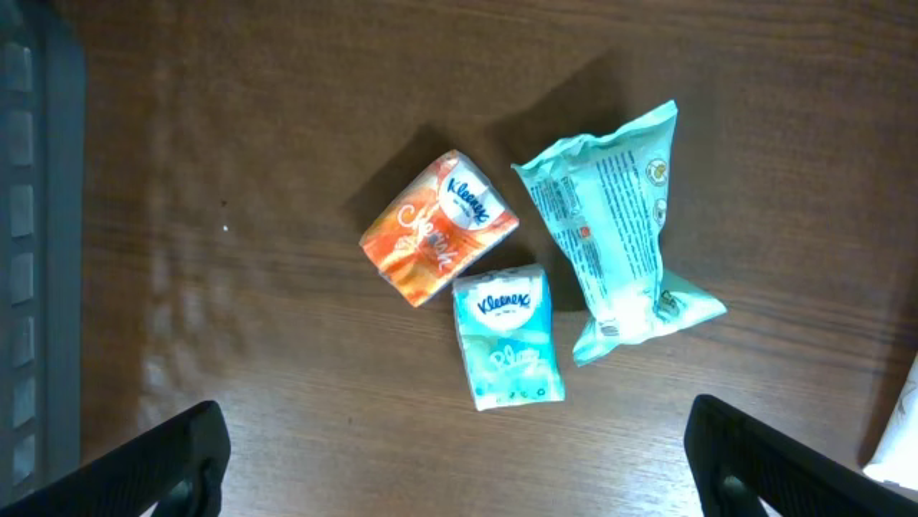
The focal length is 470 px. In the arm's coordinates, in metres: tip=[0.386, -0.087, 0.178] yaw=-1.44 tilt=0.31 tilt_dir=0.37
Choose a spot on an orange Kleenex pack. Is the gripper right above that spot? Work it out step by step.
Orange Kleenex pack: pixel (448, 217)
Going straight down, the gripper lands at: (481, 275)
Offset right in the image ~ -0.018 m
Offset up in the image ~ 0.031 m
Image right, in the arm's axes = (cos(yaw), sin(yaw)) = (cos(-1.44), sin(-1.44)) = (0.130, -0.991)
Image up, in the arm's axes = (-sin(yaw), cos(yaw)) = (0.991, 0.130)
Move = offset right * image right + offset up * image up = -0.018 * (0.130, -0.991) + 0.031 * (0.991, 0.130) = (0.028, 0.022) m
Target = tip + move = (0.386, -0.087) + (0.028, 0.022) = (0.414, -0.065) m
Distance to move = sqrt(0.028**2 + 0.022**2) = 0.036 m
Lined up (within 0.02 m)? 0.036 >= 0.02, so no
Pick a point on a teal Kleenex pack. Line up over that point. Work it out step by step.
Teal Kleenex pack: pixel (502, 299)
Going straight down, the gripper lands at: (481, 275)
Offset right in the image ~ 0.013 m
Offset up in the image ~ -0.012 m
Image right, in the arm's axes = (cos(yaw), sin(yaw)) = (cos(-1.44), sin(-1.44)) = (0.130, -0.991)
Image up, in the arm's axes = (-sin(yaw), cos(yaw)) = (0.991, 0.130)
Move = offset right * image right + offset up * image up = 0.013 * (0.130, -0.991) + (-0.012) * (0.991, 0.130) = (-0.010, -0.014) m
Target = tip + move = (0.386, -0.087) + (-0.010, -0.014) = (0.376, -0.101) m
Distance to move = sqrt((-0.010)**2 + (-0.014)**2) = 0.017 m
Lined up to begin with (within 0.02 m)? 0.017 < 0.02, so yes
